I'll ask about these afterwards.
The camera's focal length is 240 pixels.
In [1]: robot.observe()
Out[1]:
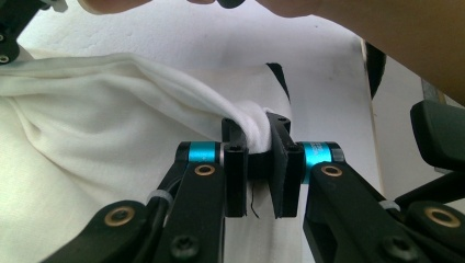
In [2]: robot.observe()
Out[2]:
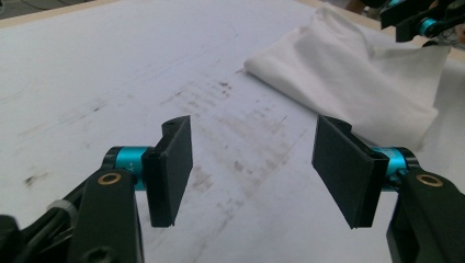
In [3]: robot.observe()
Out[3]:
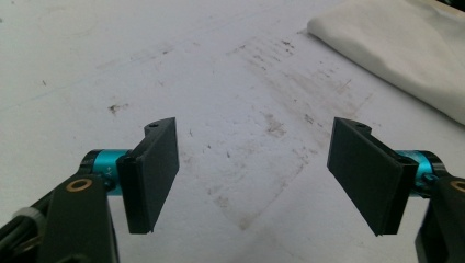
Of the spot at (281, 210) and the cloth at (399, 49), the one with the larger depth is the cloth at (399, 49).
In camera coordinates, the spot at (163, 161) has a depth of 87 mm.
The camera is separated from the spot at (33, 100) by 163 mm.
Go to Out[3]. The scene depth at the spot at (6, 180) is 128 mm.
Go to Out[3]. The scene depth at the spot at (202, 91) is 191 mm.
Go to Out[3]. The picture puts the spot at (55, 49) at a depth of 198 mm.
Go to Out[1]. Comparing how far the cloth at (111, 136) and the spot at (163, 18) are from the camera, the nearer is the cloth at (111, 136).
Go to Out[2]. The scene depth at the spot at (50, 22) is 316 mm.
